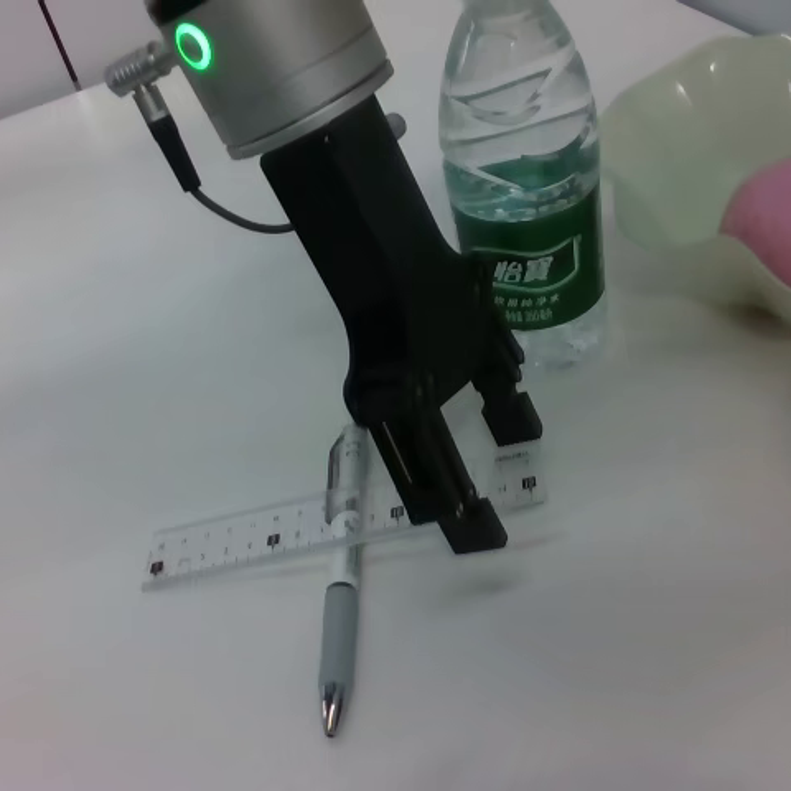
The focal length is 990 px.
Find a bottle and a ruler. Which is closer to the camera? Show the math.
Bottle: pixel (518, 114), depth ≈ 35.3 cm
Ruler: pixel (269, 534), depth ≈ 39.3 cm
Depths: 35.3 < 39.3
Answer: bottle
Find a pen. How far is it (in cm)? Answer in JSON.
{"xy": [346, 477], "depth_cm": 39.6}
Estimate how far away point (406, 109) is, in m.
0.649
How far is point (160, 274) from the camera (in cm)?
55.9
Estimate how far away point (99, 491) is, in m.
0.433
